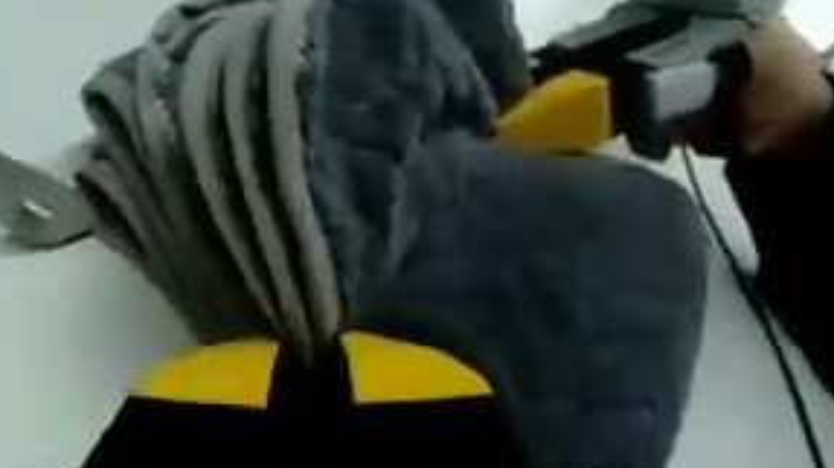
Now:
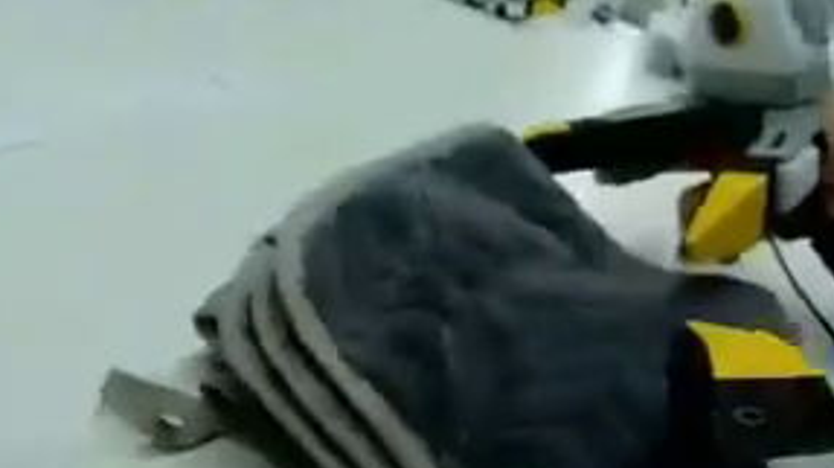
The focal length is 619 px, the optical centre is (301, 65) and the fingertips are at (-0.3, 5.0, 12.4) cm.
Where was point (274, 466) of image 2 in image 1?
[146, 279]
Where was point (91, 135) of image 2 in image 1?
out of view
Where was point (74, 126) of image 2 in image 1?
out of view
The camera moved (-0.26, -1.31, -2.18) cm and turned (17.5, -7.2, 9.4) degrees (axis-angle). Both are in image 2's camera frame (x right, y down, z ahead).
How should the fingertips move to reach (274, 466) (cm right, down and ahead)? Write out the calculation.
In image 1: (146, 279)
Lens distortion: too large to triangulate
Estimated depth ≈ 15.3 cm
Right of the camera ≈ -0.8 cm
Down from the camera ≈ 11.7 cm
From the fingertips = (right, down, depth) − fingertips = (-0.8, 11.7, 15.3) − (-0.3, 5.0, 12.4) = (-0.5, 6.7, 2.9) cm
Is that point where the fingertips would close? no
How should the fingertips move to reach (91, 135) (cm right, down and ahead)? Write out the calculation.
In image 1: out of view, so can't triangulate
Estimated depth ≈ 31.2 cm
Right of the camera ≈ -11.1 cm
Down from the camera ≈ 3.7 cm
From the fingertips = (right, down, depth) − fingertips = (-11.1, 3.7, 31.2) − (-0.3, 5.0, 12.4) = (-10.8, -1.3, 18.8) cm
Is that point where the fingertips would close? no
